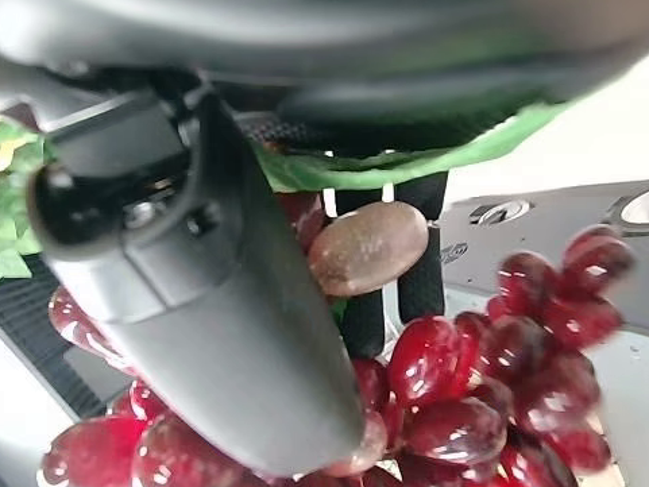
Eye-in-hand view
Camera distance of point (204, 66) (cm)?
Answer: 5.2 centimetres
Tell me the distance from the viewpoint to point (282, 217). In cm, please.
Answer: 6.9 centimetres
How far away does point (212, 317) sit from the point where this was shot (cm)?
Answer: 5.8 centimetres
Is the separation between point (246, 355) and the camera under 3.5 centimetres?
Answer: No
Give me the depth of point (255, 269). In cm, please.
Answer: 6.0 centimetres
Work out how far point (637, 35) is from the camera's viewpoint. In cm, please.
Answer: 5.7 centimetres
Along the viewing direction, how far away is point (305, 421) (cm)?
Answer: 7.4 centimetres
